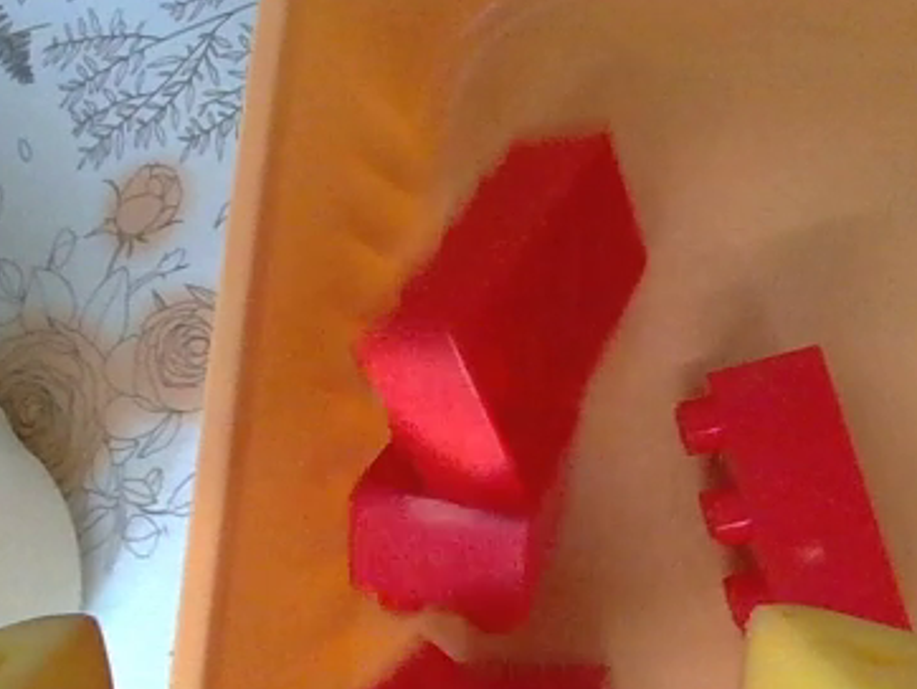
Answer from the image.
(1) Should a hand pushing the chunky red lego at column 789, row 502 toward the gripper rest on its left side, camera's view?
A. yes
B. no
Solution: B
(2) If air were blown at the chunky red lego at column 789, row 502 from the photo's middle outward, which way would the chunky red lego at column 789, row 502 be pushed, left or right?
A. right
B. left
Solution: A
